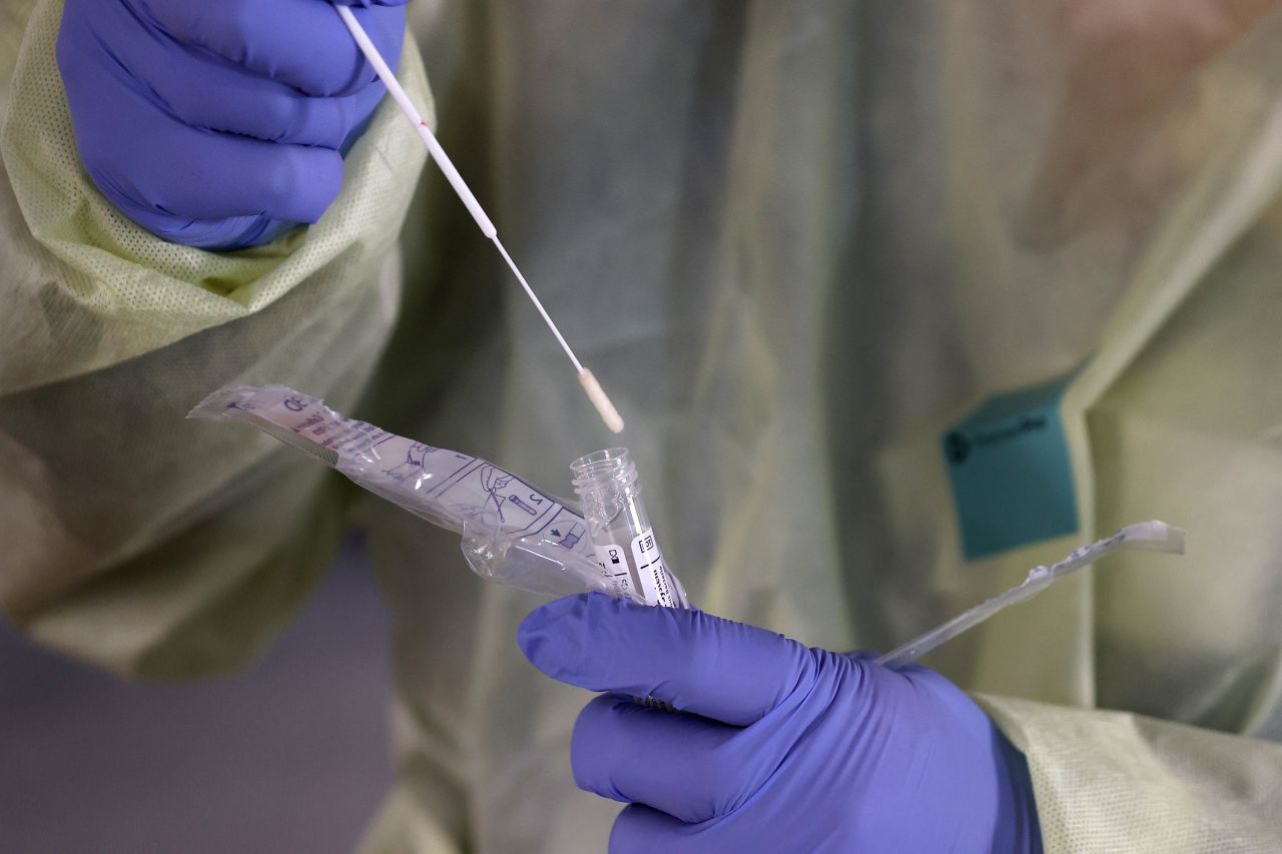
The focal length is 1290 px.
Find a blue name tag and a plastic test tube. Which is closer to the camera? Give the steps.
Blue name tag: pixel (1012, 471), depth ≈ 42.3 cm
Plastic test tube: pixel (623, 528), depth ≈ 34.1 cm
Comparison: 34.1 < 42.3
Answer: plastic test tube
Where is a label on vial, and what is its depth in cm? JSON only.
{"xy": [651, 571], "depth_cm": 34.6}
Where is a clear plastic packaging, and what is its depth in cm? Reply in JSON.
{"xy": [435, 490], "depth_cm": 34.1}
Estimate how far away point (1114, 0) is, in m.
0.387
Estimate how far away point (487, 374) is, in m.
0.476
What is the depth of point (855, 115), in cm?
43.3
